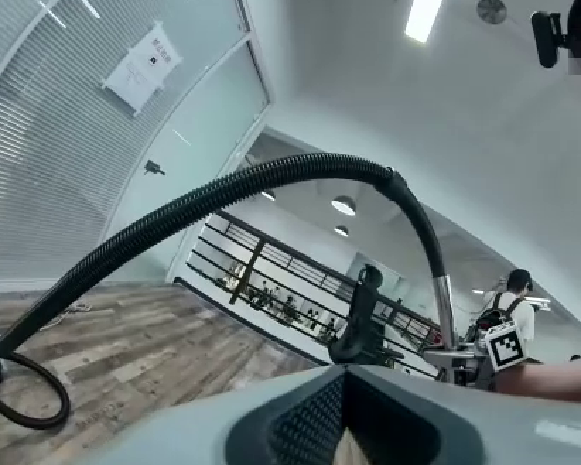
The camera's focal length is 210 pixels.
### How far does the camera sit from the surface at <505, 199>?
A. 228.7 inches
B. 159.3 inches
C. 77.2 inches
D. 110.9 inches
C

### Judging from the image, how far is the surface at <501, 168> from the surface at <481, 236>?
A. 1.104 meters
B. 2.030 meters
A

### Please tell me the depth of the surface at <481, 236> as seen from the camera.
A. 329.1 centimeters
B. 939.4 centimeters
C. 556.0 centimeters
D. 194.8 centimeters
D

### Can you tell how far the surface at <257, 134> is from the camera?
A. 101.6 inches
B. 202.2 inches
A

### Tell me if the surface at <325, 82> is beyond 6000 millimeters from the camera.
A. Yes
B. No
B

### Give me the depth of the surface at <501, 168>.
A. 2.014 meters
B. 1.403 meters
A

